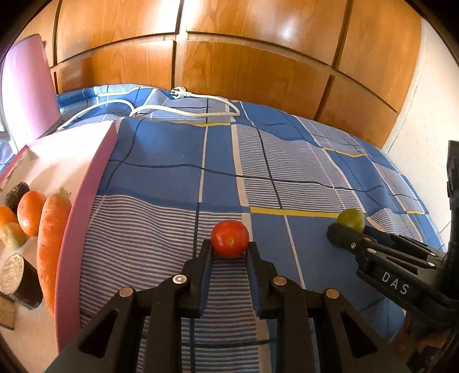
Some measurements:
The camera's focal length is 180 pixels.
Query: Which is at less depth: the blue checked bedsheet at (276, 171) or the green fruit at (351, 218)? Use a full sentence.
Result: Between the blue checked bedsheet and the green fruit at (351, 218), the lens is nearest to the green fruit.
